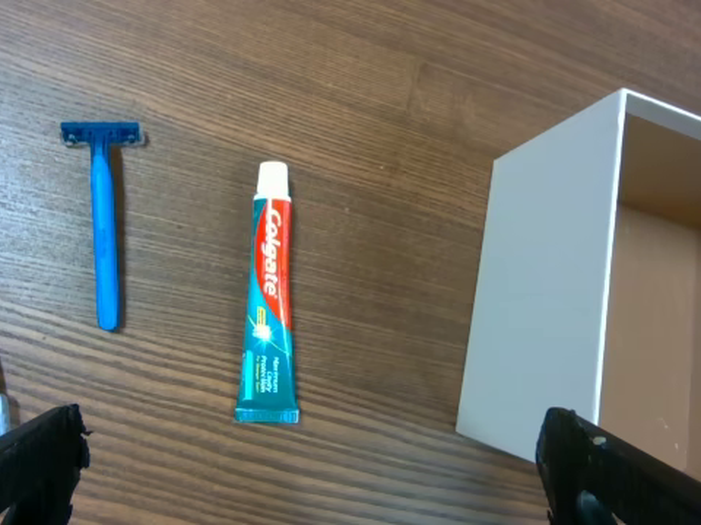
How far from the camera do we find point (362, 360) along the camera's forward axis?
0.284 m

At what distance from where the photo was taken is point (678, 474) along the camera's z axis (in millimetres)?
69

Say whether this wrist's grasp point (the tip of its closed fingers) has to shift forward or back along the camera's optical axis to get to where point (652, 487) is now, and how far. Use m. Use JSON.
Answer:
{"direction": "back", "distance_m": 0.027}

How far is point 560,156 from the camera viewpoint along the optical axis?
26.6 centimetres

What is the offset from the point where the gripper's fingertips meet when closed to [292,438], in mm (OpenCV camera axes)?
(-25, 65, 171)

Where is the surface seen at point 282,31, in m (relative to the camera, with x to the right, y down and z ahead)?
(-0.044, -0.147, 0.298)

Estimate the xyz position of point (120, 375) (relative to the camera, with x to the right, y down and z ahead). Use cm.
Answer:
(-12.2, 6.0, 24.1)

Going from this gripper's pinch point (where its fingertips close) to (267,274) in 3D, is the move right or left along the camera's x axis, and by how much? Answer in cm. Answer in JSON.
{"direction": "left", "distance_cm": 3.7}

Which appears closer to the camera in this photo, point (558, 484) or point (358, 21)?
point (558, 484)

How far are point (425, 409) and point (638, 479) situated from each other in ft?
0.754

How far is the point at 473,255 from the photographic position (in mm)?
318

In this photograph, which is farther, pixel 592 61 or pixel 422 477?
pixel 592 61

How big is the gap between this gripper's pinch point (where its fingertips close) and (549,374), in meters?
0.177

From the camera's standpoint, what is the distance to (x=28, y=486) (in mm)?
74

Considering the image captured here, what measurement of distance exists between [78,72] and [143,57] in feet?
0.123

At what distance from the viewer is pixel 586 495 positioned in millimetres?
84

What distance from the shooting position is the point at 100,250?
235 millimetres

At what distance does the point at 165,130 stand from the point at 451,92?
0.629 ft

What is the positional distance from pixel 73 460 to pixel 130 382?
0.169 metres

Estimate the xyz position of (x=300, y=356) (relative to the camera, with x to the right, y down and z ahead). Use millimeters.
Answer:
(-30, 54, 273)

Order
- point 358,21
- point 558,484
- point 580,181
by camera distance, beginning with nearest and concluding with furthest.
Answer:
point 558,484, point 580,181, point 358,21

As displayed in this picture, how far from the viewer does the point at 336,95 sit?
304 millimetres

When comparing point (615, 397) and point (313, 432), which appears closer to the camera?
point (313, 432)

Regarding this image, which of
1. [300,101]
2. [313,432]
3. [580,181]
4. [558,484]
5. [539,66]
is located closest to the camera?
[558,484]

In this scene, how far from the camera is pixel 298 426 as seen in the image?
0.877 ft

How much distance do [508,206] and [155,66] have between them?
229 millimetres

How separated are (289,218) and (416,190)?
0.093m
